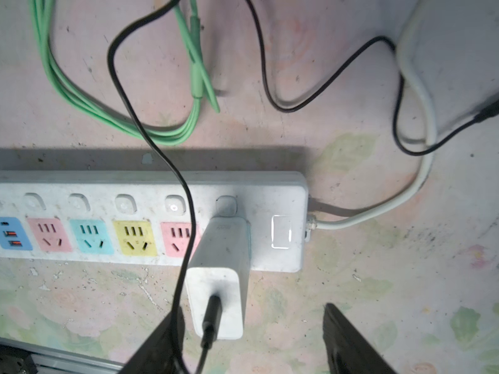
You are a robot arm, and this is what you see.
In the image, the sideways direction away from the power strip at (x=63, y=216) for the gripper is right.
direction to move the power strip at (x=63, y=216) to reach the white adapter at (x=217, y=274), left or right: right
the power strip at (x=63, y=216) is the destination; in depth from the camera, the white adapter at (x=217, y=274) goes farther
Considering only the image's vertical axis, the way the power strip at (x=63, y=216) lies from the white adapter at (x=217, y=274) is up.
